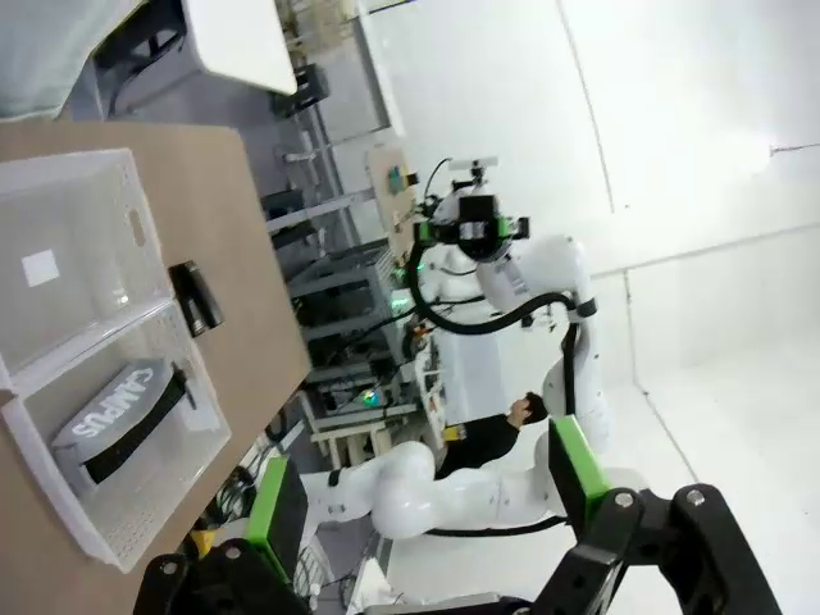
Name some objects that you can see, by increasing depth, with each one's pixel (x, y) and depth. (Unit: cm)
1. white plastic basket: [85, 285]; 48.3 cm
2. black stapler: [201, 313]; 68.3 cm
3. white table: [237, 40]; 101.3 cm
4. white table: [372, 587]; 113.7 cm
5. white table: [433, 404]; 259.6 cm

